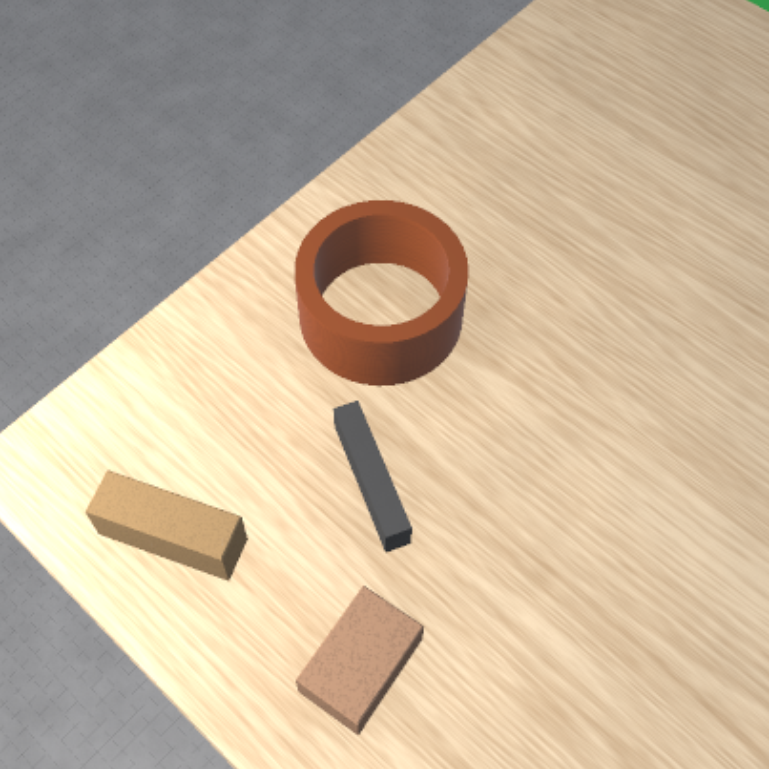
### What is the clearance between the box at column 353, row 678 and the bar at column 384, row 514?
2.8 cm

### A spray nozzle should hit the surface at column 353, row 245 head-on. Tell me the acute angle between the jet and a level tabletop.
0°

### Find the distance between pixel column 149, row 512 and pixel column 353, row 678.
13.1 cm

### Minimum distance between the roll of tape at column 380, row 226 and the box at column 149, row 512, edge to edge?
11.0 cm

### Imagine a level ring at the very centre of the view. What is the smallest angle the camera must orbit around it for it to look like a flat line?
61°

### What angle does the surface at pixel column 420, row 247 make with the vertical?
0°

